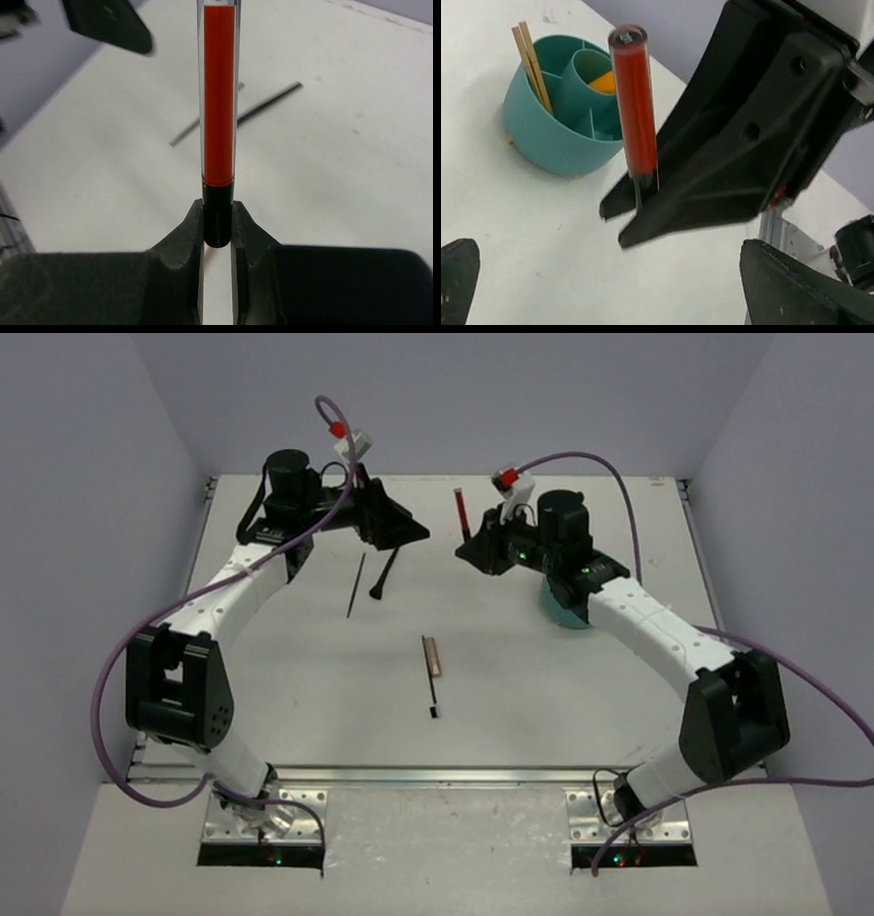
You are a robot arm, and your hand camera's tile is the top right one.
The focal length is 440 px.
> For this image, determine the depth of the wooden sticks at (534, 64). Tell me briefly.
Somewhere near 44.3cm.
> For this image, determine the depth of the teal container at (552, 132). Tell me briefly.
Somewhere near 44.3cm.
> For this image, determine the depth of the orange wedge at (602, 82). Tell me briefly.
Somewhere near 48.3cm.
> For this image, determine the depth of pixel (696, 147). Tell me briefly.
Somewhere near 22.4cm.
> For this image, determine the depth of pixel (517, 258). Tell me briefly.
Somewhere near 43.0cm.
